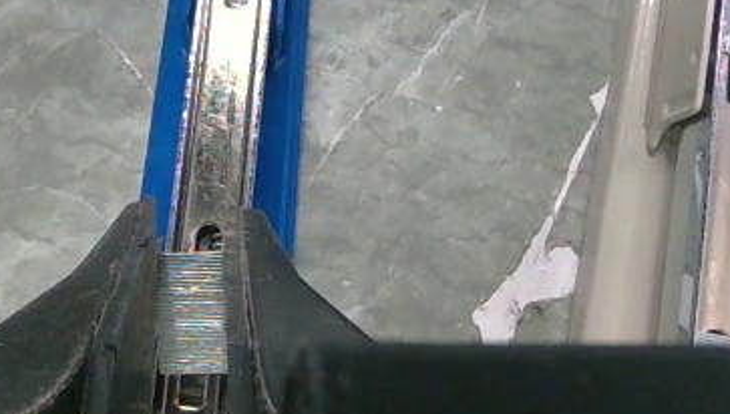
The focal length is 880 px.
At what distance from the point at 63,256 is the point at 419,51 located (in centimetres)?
9.6

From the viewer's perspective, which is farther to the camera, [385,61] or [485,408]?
[385,61]

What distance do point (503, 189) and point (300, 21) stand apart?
0.198 ft

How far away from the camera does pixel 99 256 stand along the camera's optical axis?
115 mm

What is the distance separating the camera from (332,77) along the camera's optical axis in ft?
0.673

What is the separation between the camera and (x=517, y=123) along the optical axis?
0.209m

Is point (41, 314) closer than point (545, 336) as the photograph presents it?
Yes

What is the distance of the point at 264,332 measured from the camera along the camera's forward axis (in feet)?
0.294

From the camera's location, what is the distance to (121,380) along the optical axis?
0.289ft

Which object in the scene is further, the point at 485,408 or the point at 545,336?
the point at 545,336

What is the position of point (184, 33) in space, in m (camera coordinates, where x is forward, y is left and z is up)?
(0.192, 0.041, 0.039)

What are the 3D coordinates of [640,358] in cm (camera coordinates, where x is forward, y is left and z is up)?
(3.7, -1.1, -0.6)

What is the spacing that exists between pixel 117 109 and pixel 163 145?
0.065 ft

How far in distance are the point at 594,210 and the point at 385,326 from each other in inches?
2.12

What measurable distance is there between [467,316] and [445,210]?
24 millimetres

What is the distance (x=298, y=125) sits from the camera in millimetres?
197

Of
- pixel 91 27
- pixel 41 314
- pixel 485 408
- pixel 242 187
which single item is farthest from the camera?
pixel 91 27

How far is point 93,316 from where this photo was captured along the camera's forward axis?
92mm

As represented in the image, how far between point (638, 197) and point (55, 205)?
129 millimetres

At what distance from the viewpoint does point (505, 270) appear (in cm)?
20.4

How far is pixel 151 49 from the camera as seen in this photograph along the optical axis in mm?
200

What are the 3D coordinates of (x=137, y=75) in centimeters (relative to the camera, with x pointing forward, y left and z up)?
(19.9, 5.4, 3.1)

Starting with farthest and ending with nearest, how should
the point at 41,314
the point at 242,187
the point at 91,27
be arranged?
the point at 91,27
the point at 242,187
the point at 41,314
